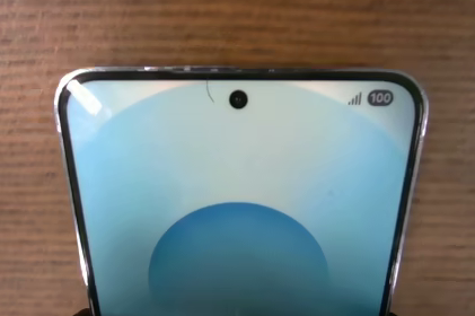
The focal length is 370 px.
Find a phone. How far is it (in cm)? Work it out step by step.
Position in the image: (243, 167)
Endpoints: (77, 234), (402, 234)
Span in the image = 402 - 77 = 325 px
Physical span: about 7.3 cm
Depth = focal length * physical span / span in the image = 370 * 7.3 / 325 = 8.3 cm
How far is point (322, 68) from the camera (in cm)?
7.6
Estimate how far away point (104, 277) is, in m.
0.085
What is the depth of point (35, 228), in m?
0.090
